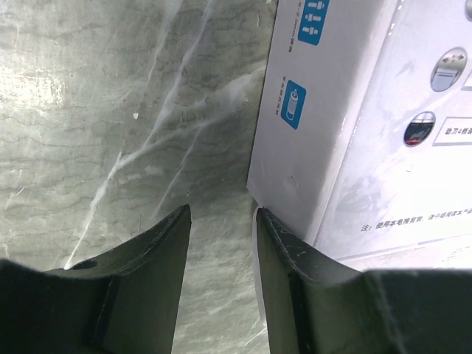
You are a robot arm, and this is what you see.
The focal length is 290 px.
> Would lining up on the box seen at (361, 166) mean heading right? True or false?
True.
